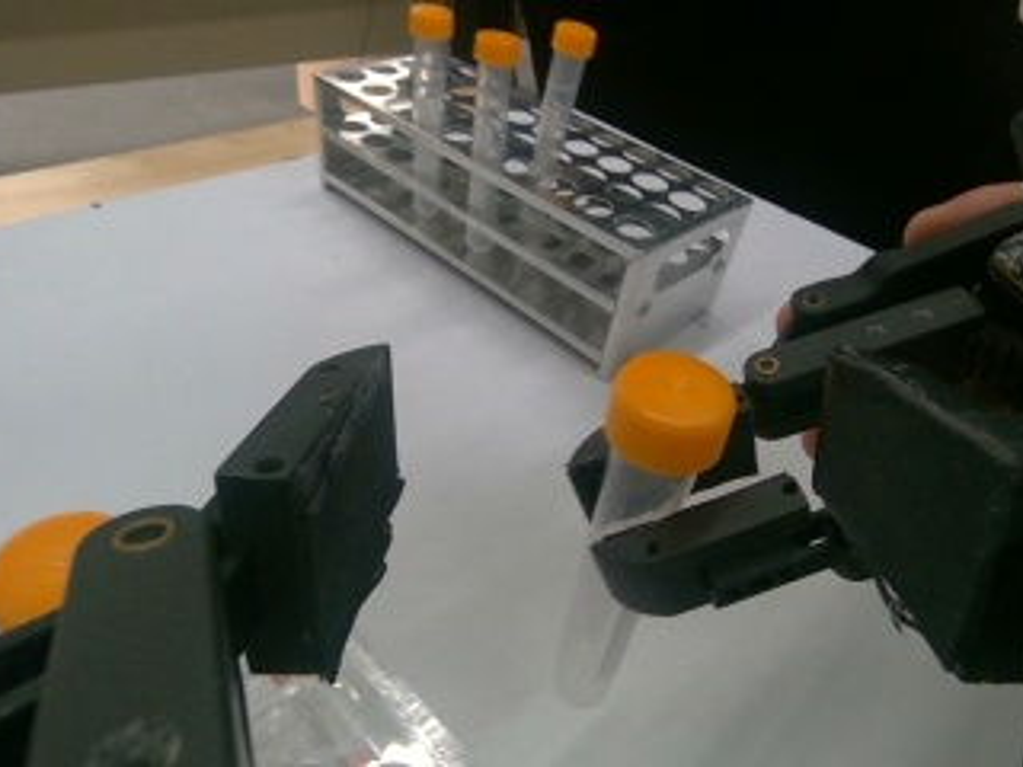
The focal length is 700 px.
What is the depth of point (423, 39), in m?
0.345
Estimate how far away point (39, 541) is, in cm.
10.5
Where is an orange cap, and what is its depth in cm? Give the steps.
Location: (669, 410)
Edges: (611, 393), (726, 432)
Size in the image = √((726 - 611)² + (432 - 393)²) = 121 px
Physical size ≈ 2.1 cm
Depth = focal length × physical size / size in the image = 700 × 2.1 / 121 = 12.1 cm
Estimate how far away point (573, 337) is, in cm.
34.7
